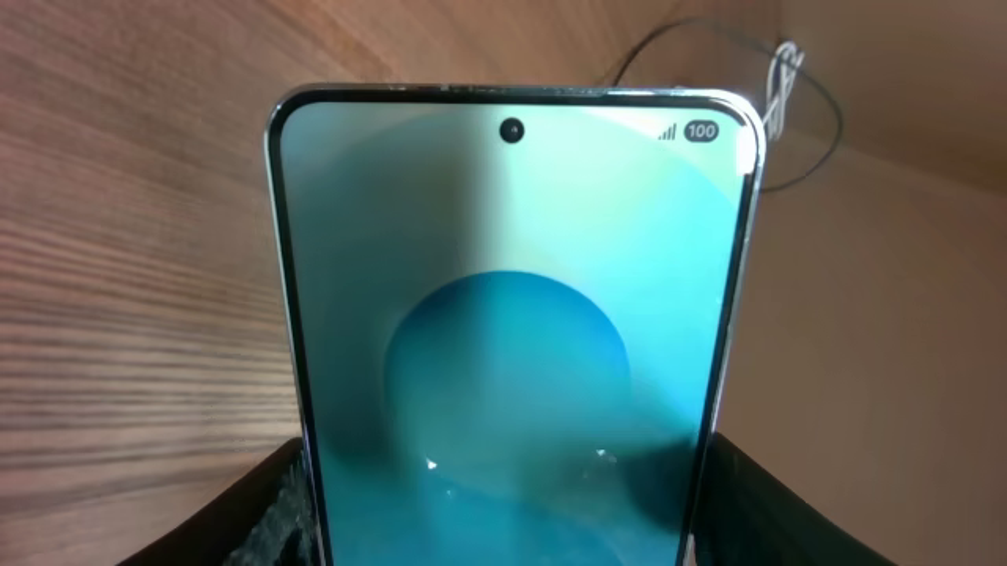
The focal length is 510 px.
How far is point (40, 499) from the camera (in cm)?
24.6
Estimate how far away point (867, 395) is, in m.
0.751
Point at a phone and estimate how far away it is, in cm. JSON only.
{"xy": [515, 220], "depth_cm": 7.9}
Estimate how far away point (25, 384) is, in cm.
21.6
